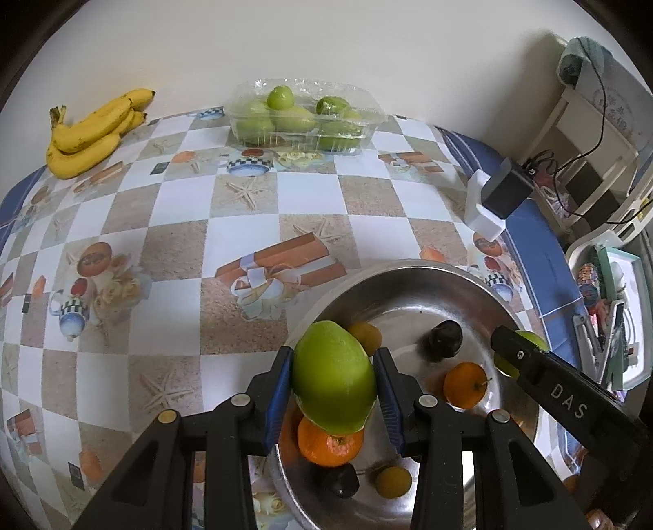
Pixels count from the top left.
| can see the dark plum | true |
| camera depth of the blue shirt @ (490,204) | not visible |
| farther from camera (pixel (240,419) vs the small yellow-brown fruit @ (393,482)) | the small yellow-brown fruit @ (393,482) |
